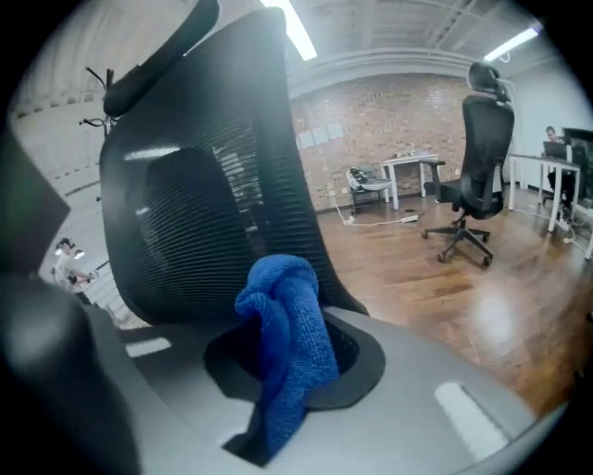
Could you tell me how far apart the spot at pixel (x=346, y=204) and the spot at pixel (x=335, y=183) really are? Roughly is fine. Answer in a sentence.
distance from the spot at pixel (x=346, y=204) to the spot at pixel (x=335, y=183) is roughly 43 cm
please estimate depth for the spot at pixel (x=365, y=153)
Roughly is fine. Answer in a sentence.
Measured from the camera, the spot at pixel (x=365, y=153) is 199 cm away.
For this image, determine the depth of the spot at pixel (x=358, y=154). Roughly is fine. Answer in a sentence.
The distance from the camera to the spot at pixel (x=358, y=154) is 203 cm.
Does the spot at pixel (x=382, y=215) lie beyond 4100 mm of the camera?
No
